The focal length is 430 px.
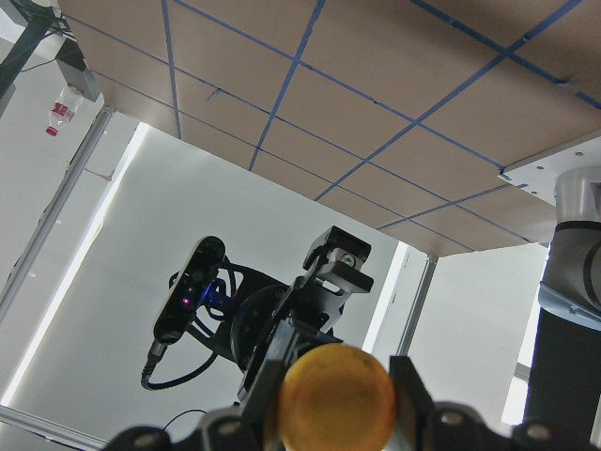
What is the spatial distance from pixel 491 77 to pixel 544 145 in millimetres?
177

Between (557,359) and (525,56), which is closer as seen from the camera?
(525,56)

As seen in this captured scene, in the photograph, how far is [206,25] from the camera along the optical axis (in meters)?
0.733

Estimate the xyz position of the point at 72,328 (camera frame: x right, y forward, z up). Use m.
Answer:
(-1.155, 2.144, -0.524)

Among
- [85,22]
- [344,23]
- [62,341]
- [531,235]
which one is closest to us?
[344,23]

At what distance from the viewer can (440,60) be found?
602 millimetres

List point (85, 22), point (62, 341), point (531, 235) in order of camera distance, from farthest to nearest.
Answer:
point (62, 341) → point (531, 235) → point (85, 22)

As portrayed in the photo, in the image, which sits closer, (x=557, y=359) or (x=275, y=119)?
(x=275, y=119)

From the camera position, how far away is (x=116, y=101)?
1.267 m

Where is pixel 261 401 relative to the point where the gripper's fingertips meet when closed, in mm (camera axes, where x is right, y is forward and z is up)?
(-24, -35, 8)

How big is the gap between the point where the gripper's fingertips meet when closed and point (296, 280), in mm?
103

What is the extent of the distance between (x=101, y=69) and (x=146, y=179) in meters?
1.261

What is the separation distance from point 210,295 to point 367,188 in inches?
34.94

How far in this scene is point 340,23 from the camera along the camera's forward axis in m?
0.609

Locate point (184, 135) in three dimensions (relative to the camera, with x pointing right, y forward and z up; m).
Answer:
(-0.372, 1.327, 0.265)

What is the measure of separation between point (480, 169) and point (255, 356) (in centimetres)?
70.9

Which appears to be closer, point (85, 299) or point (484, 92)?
point (484, 92)

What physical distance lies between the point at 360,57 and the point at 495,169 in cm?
35.3

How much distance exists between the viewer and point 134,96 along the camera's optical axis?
1.166 meters

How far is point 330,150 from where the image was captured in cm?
102.5

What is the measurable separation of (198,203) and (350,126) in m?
1.596

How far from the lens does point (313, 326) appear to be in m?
0.263

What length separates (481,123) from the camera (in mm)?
701

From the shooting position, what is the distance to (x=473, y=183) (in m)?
0.909

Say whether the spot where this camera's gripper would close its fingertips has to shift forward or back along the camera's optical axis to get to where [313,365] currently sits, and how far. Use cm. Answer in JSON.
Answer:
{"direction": "back", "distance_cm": 2.0}

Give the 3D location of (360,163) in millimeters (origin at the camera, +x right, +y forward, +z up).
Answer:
(127, 1024, 140)

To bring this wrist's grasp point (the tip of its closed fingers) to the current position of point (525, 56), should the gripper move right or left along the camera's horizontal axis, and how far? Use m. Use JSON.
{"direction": "right", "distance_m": 0.262}
